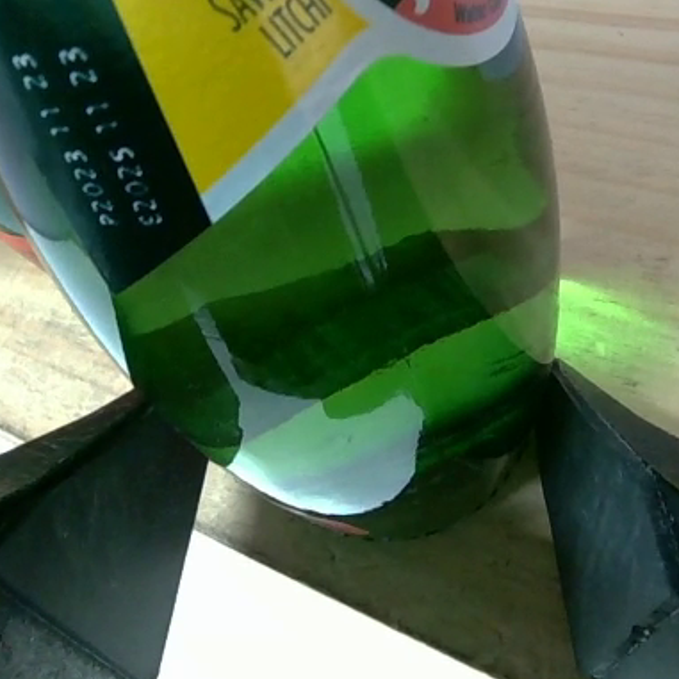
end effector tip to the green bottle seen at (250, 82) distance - 9 centimeters
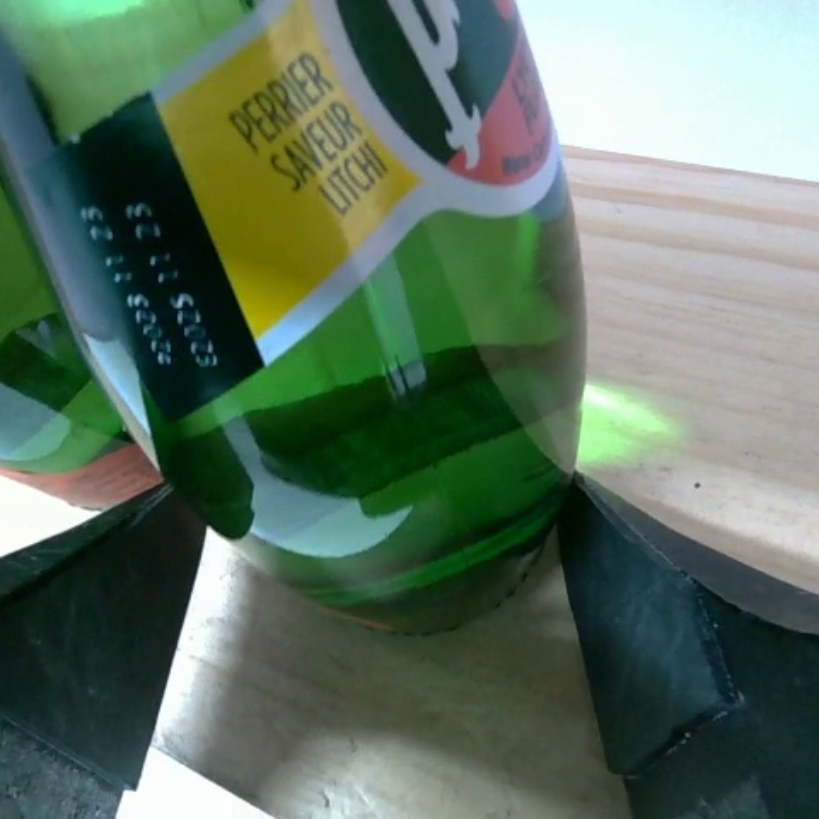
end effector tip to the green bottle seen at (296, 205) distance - 9 centimeters
